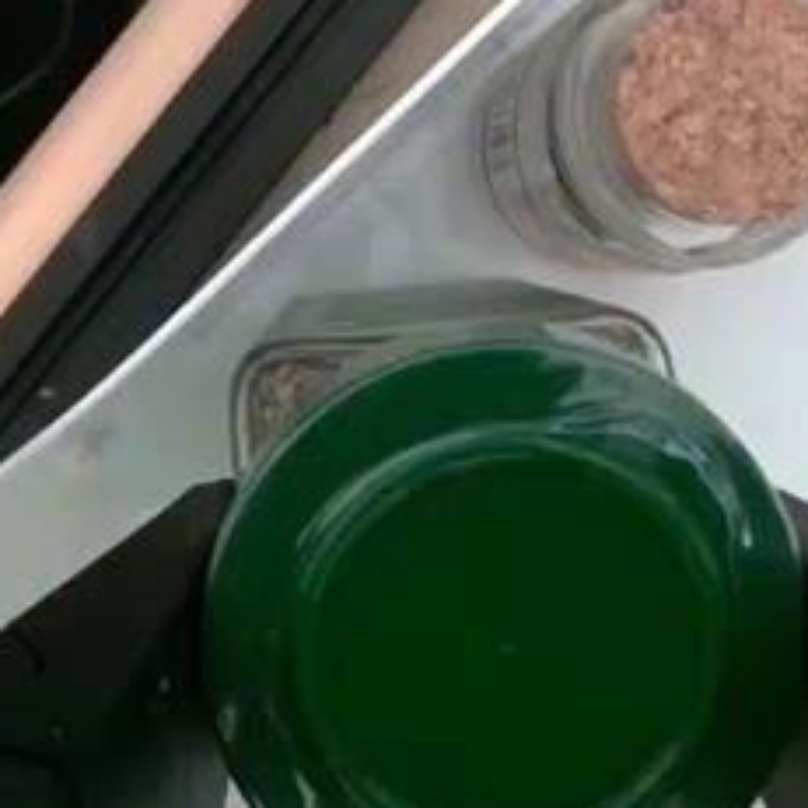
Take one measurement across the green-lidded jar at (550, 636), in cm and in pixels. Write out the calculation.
True size ~ 4.3 cm
Edges: (208, 636), (799, 636)
Size in the image = 799 - 208 = 591 px
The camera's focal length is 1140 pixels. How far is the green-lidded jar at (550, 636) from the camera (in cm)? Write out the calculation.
Depth = focal length * true size / size in the image = 1140 * 4.3 / 591 = 8.3 cm
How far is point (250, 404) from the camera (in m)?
0.18
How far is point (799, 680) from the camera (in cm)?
8.3
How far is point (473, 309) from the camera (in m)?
0.18
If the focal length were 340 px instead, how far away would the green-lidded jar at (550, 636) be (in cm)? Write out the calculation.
Depth = focal length * true size / size in the image = 340 * 4.3 / 591 = 2.5 cm
